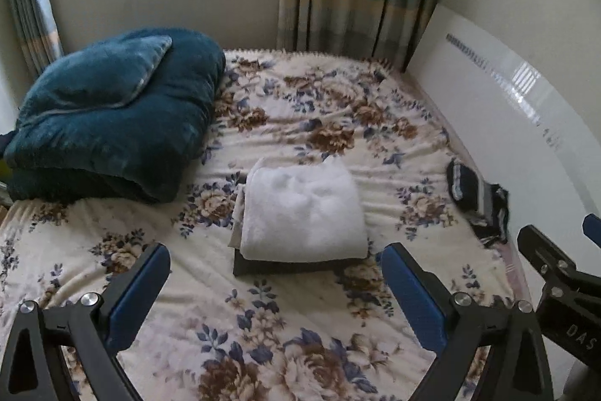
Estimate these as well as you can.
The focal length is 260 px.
**Can I get the width of the folded white cloth?**
0.233 m

**Taking depth into account, what's the distance between the floral bedspread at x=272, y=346 and the folded white cloth at x=302, y=211?**
0.278 m

**Along the viewing direction, how far away is the floral bedspread?**
0.414 m

